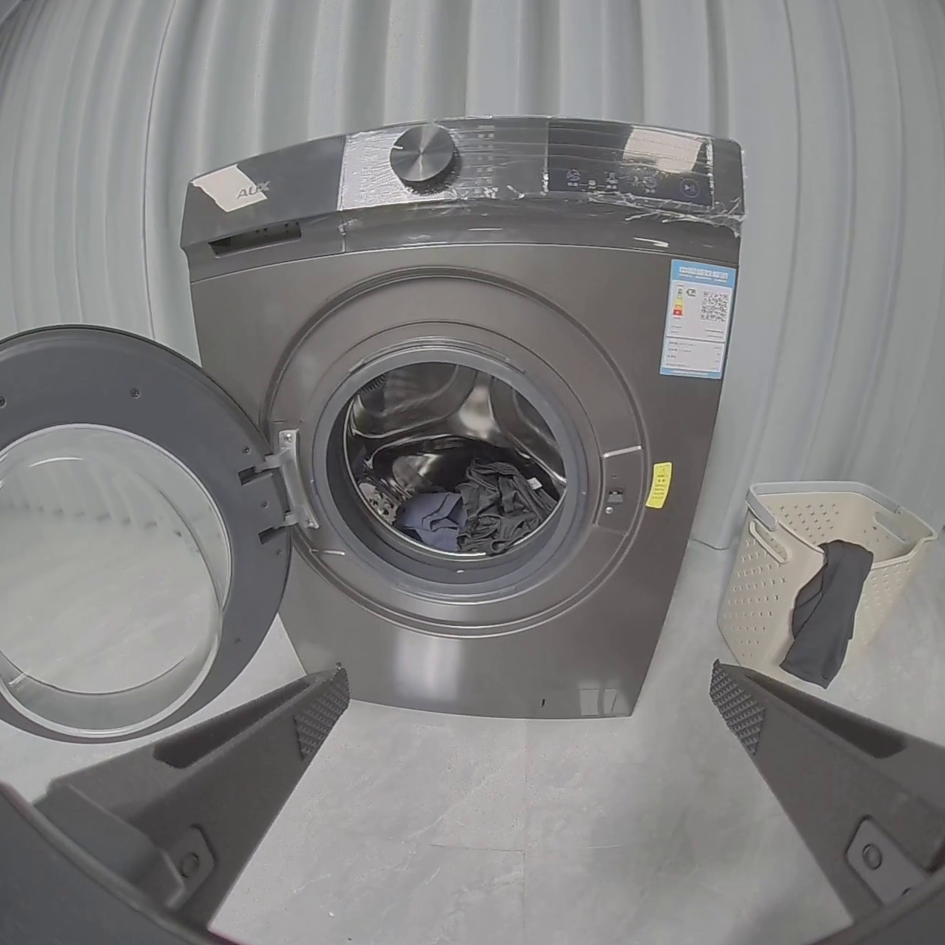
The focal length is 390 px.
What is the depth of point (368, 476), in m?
0.74
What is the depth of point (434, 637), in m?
0.53
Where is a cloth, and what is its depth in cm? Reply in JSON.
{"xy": [823, 616], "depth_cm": 48.6}
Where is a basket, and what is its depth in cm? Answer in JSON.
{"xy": [838, 509], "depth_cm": 75.3}
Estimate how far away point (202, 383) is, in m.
0.31
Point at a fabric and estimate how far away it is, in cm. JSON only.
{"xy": [435, 516], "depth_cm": 61.8}
